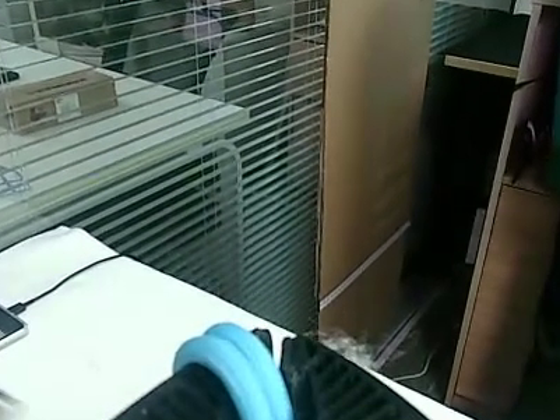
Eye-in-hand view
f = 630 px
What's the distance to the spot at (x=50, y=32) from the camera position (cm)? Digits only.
73.5
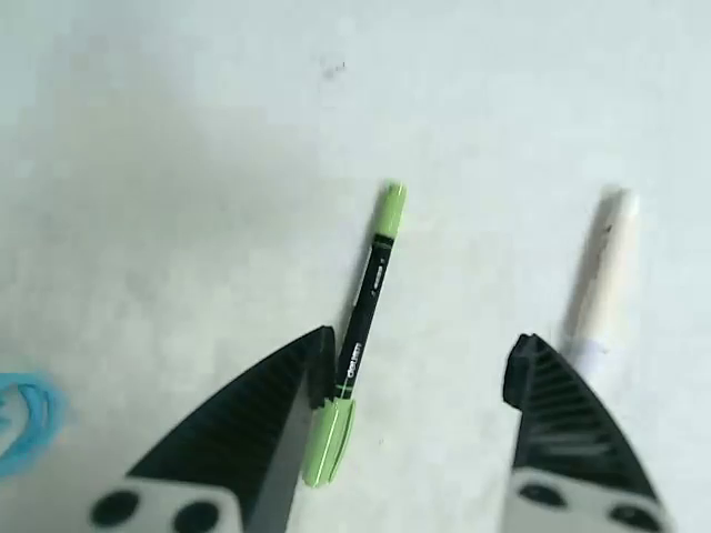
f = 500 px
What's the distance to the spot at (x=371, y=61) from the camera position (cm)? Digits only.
24.4
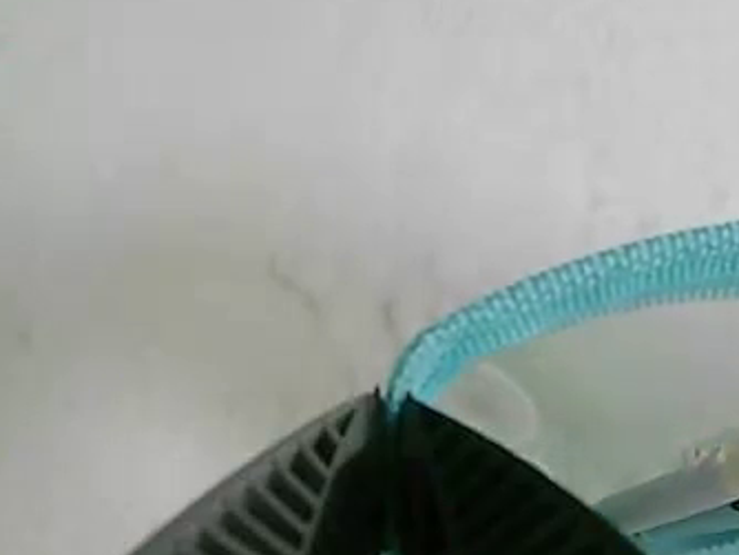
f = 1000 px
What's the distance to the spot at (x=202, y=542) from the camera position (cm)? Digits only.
10.4
